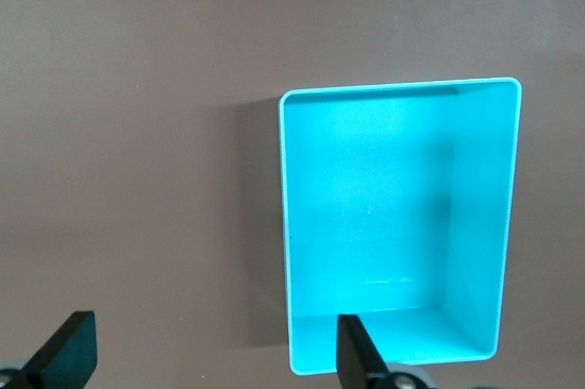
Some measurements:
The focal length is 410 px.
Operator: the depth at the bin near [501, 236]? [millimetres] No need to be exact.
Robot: Looks like 449 mm.
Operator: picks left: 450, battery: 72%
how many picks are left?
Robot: There are 450 picks left.
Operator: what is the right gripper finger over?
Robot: The right gripper finger is over the bottom edge of the blue container.
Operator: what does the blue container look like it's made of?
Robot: Smooth plastic
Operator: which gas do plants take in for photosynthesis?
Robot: Carbon dioxide
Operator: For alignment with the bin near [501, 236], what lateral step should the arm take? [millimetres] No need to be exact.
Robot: Looks like 293 mm right.
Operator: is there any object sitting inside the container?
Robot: No, the container is empty.
